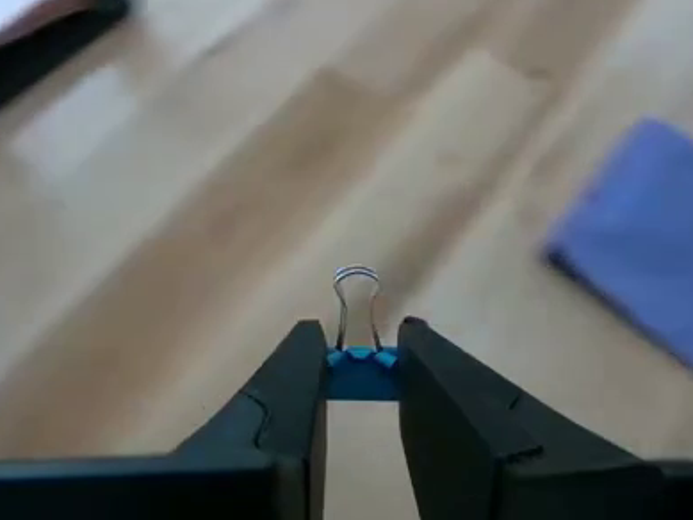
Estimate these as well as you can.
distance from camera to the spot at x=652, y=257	20.6 cm.
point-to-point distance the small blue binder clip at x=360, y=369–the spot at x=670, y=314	14.2 cm.
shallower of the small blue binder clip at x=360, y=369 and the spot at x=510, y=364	The small blue binder clip at x=360, y=369.
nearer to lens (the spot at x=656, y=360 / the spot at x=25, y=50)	The spot at x=656, y=360.
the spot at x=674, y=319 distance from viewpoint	19.8 cm.
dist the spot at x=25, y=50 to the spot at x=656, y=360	26.0 cm.
